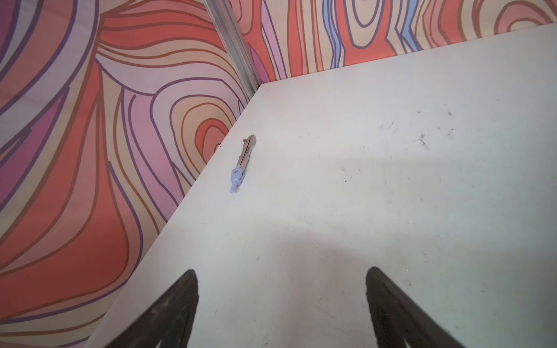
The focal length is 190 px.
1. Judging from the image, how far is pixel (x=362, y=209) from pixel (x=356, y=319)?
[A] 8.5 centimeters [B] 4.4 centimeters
A
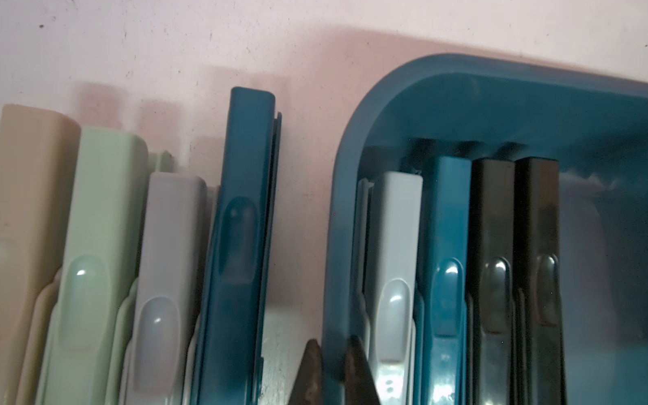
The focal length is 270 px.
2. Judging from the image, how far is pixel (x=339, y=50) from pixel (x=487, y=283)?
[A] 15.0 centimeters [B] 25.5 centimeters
A
